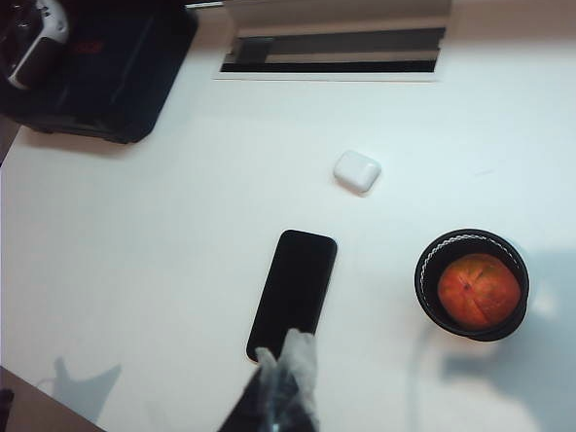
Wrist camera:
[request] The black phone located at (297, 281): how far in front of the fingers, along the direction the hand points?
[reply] Around 13.5 in to go.
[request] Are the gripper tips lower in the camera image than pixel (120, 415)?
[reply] No.
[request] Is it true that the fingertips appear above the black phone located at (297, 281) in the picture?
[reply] No.
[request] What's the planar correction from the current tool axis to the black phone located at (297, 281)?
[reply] It's 0.9 in left and 11.4 in down.
